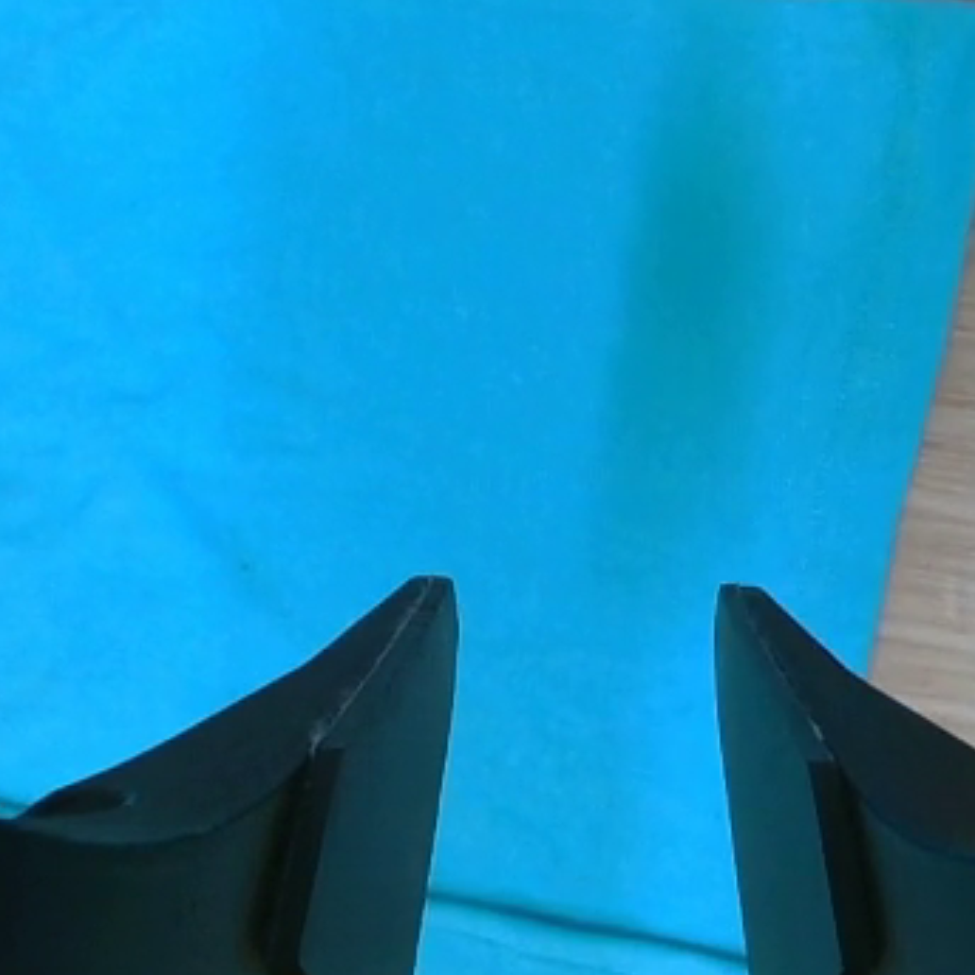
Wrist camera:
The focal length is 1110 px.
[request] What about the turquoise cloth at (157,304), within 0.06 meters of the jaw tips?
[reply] no
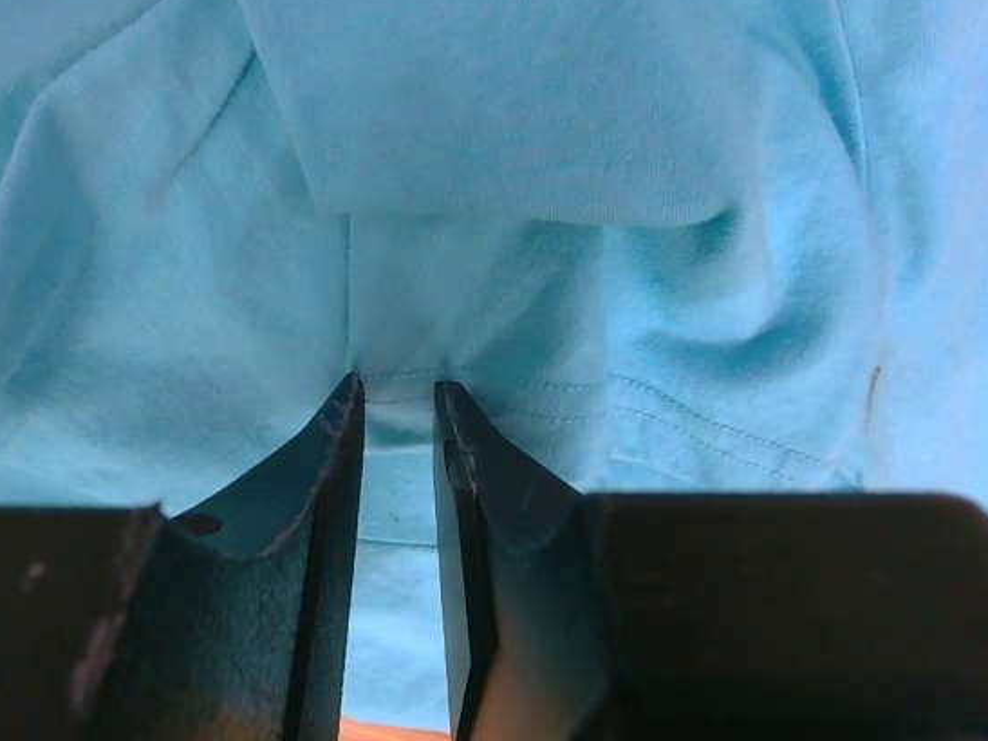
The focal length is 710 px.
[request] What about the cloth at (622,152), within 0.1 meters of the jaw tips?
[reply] yes
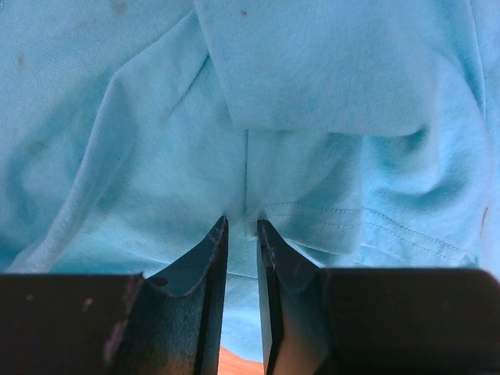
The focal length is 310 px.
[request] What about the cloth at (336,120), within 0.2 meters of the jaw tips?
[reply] yes
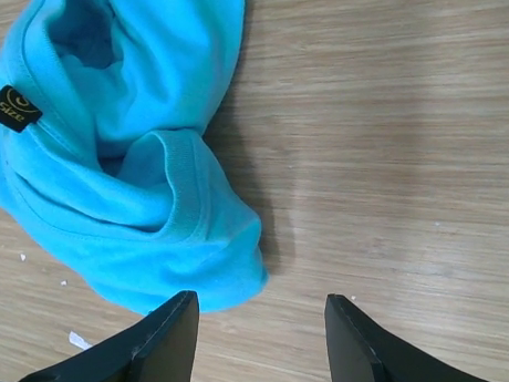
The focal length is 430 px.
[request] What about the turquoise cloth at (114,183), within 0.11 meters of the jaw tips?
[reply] yes
